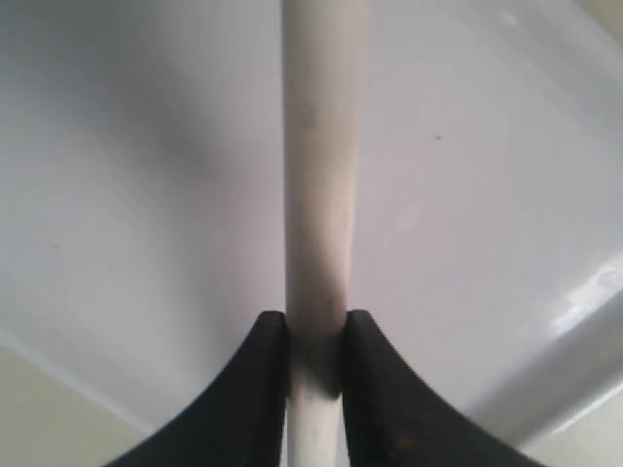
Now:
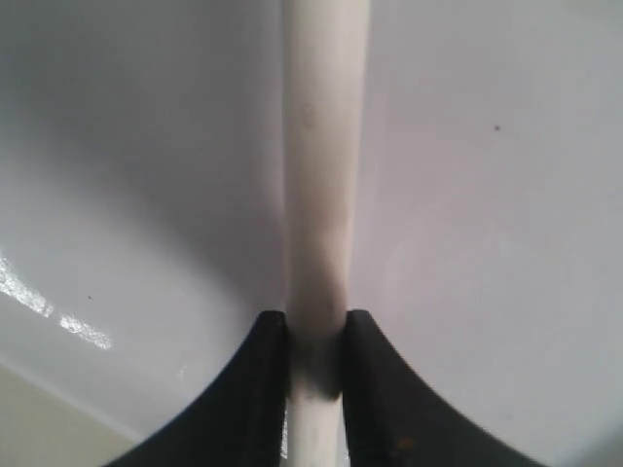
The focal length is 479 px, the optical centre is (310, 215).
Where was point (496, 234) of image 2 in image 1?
[430, 218]
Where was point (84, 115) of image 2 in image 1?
[97, 74]
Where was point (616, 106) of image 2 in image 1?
[523, 131]
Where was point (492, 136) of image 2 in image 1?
[437, 142]
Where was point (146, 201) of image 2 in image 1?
[139, 160]
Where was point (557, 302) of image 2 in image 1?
[466, 275]
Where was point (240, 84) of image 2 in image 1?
[249, 71]
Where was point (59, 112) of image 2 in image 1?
[73, 68]
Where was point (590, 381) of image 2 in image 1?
[482, 342]
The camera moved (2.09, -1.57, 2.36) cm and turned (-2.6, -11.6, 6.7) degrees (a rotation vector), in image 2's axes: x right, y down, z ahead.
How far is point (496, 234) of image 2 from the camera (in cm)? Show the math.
In image 1: (430, 218)
Lens distortion: small
Corrected for the turn = (430, 218) rotated by (2.6, 11.6, -6.7) degrees = (538, 175)
Parallax in y = 175 − 234 = -59 px
Pixels from centre = 175 − 215 = -40 px
Depth = (focal length × move down − pixels from centre × move ahead) ÷ parallax = (479 × (-1.57) − (-40) × 2.36) ÷ (-59) = (-752.03 − (-94.4)) ÷ (-59) = -657.63 ÷ (-59) = 11.1 cm
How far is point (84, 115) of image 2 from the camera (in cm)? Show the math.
In image 1: (97, 74)
Lens distortion: small
Corrected for the turn = (97, 74) rotated by (2.6, 11.6, -6.7) degrees = (188, 80)
Parallax in x = 188 − 84 = 104 px
Pixels from centre = 188 − 310 = -122 px
Depth = (focal length × move right − pixels from centre × move ahead) ÷ parallax = (479 × 2.09 − (-122) × 2.36) ÷ 104 = (1001.11 − (-287.92)) ÷ 104 = 1289.03 ÷ 104 = 12.4 cm
